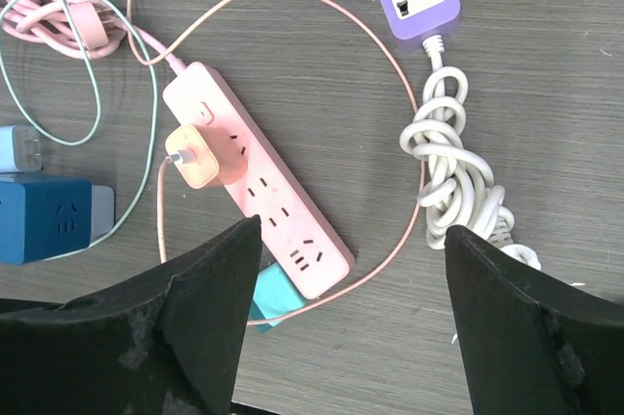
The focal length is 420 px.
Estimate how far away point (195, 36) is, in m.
0.349
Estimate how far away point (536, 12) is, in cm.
29.5
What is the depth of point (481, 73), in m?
0.305
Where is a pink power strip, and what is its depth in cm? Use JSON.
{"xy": [308, 248], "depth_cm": 31.0}
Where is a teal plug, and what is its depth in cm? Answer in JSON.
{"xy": [277, 297], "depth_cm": 31.8}
